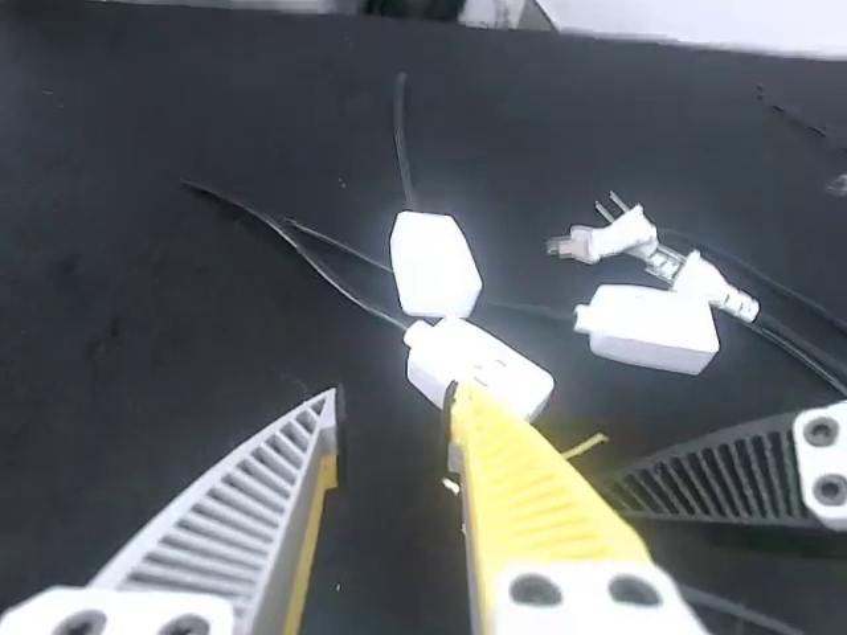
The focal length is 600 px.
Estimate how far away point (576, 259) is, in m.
0.29
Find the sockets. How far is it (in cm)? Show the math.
Pixel: (434, 262)
Edges: (391, 264), (475, 264)
Size in pixels = 475 - 391 = 84 px
True size ≈ 3.4 cm
Distance = focal length · true size / size in pixels = 600 · 3.4 / 84 = 24.3 cm
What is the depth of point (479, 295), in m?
0.26
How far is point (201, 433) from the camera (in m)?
0.20
